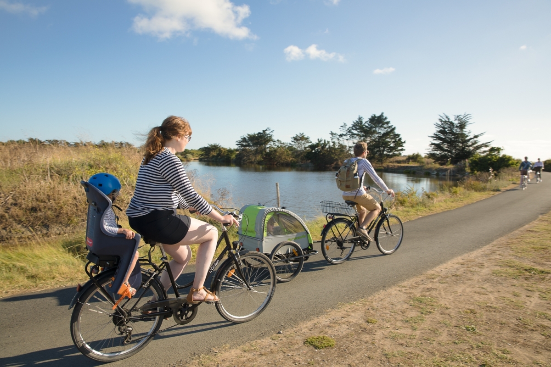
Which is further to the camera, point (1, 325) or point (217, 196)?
point (217, 196)

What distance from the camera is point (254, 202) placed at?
60.1 feet

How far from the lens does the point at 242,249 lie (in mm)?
3711

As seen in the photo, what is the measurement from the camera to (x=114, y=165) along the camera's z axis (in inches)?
420

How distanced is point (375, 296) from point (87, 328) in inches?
127

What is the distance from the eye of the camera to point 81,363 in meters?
2.80

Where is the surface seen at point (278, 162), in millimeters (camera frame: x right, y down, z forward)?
(848, -5255, 79500)

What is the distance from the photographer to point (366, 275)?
499cm

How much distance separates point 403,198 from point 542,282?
9.86 m

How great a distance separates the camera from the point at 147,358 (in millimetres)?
2865

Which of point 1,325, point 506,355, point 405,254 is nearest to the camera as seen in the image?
point 506,355

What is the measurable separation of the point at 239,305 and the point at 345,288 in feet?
5.30

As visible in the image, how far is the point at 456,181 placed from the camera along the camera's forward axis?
38.8 meters

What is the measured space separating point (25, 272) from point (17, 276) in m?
0.16

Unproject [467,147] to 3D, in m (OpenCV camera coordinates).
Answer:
(35.53, -6.66, 59.72)

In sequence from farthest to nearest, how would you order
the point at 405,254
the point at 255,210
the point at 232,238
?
the point at 232,238, the point at 405,254, the point at 255,210

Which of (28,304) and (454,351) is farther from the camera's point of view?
(28,304)

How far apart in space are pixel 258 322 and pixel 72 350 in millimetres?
1772

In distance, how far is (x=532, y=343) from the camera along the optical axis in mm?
2943

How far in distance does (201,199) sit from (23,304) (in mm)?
2914

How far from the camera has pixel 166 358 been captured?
2.86 metres

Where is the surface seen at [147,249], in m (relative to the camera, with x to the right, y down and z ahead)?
(-2.53, 1.31, 6.36)

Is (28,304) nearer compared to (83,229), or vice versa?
(28,304)
